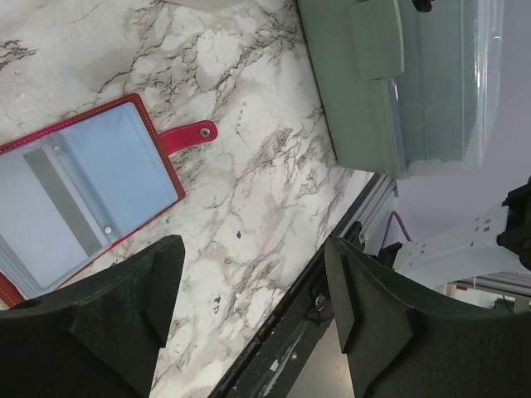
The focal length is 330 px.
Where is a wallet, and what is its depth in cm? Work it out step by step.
Location: (85, 180)
Edge pixels: (70, 118), (119, 241)
Apparent size = sqrt((119 - 70)^2 + (241 - 118)^2) = 132 px
Real size: about 10.2 cm
Distance = focal length * real size / apparent size = 330 * 10.2 / 132 = 25.5 cm
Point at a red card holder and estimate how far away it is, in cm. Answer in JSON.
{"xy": [177, 138], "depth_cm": 30.3}
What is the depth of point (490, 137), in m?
0.612
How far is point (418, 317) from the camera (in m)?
0.062
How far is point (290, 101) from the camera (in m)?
0.450
